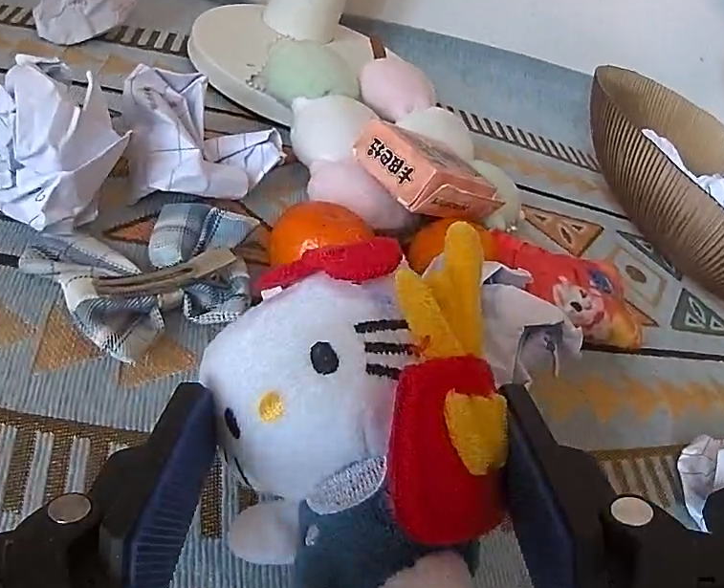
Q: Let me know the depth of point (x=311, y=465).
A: approximately 4.3 inches
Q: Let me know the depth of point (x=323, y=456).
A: approximately 4.2 inches
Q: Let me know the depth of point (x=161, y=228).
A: approximately 7.9 inches
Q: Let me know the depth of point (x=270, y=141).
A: approximately 9.7 inches
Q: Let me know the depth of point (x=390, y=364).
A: approximately 4.4 inches
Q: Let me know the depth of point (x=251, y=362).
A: approximately 4.5 inches
